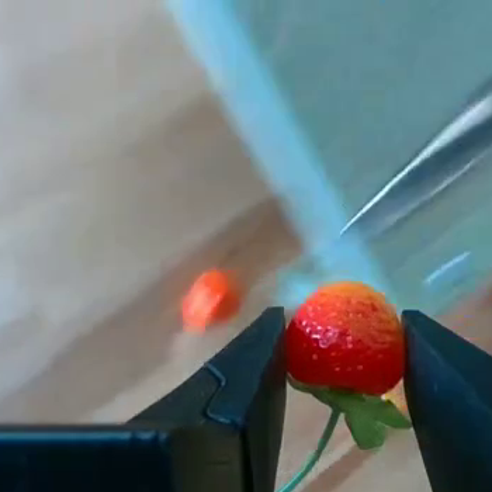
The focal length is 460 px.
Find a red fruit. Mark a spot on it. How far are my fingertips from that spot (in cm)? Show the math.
Where the fingertips would meet: pixel (340, 336), depth ≈ 11.0 cm
Red fruit: pixel (343, 331), depth ≈ 9.4 cm
Forward = object depth − fingertip depth = 9.4 − 11.0 = -1.6 cm
Right of the fingertips ≈ -0.1 cm
Down from the fingertips ≈ -0.4 cm
Distance = √(forward² + right² + down²) = √((-1.6)² + (-0.1)² + (-0.4)²) = 1.7 cm
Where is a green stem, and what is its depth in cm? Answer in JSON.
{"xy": [302, 473], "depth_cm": 30.0}
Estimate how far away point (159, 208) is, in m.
0.273
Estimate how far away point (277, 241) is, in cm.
29.4
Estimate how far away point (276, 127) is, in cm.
13.9
